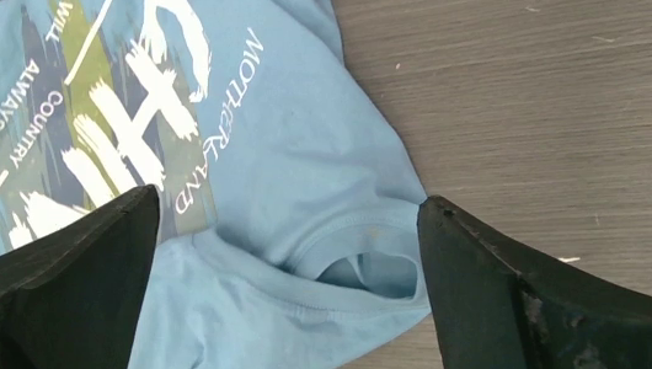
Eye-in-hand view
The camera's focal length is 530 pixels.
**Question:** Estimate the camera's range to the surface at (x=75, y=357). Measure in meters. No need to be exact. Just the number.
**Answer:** 0.10

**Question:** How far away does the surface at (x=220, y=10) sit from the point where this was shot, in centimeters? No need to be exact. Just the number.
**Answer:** 40

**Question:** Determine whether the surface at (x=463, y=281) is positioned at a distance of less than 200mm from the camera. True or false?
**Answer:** True

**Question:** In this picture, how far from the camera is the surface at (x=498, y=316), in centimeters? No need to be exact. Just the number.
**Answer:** 10

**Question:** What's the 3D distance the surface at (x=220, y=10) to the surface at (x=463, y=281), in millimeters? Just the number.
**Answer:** 345

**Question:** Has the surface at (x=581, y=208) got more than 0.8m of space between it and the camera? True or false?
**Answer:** False

